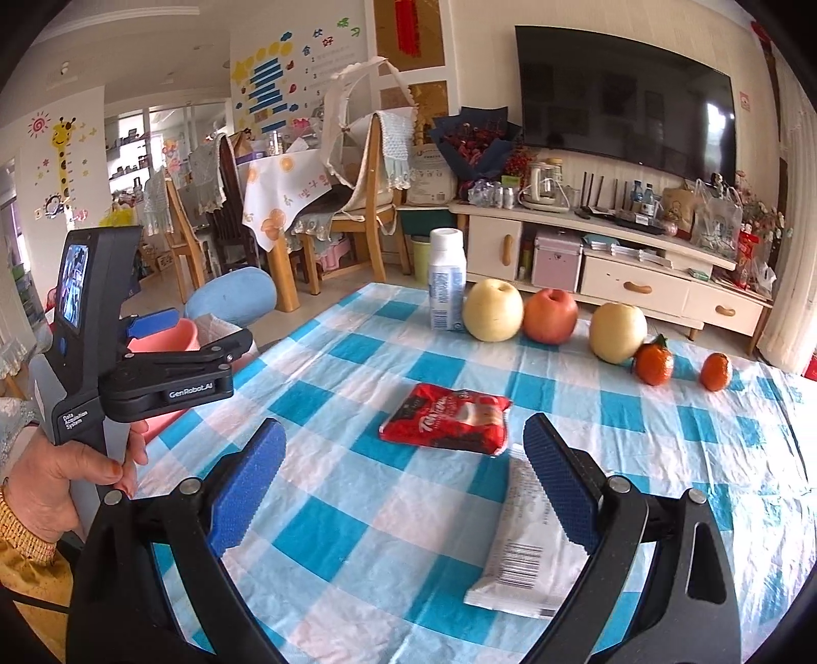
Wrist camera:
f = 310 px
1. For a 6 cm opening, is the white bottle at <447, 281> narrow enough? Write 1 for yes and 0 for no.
1
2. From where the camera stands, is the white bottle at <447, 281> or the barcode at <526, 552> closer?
Looks like the barcode.
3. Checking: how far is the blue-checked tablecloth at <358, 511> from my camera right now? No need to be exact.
I'd say 21 cm.
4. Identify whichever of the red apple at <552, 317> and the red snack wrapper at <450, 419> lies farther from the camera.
The red apple is the farther one.
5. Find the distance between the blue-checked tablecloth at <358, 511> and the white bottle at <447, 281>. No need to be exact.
Estimated: 29 cm.
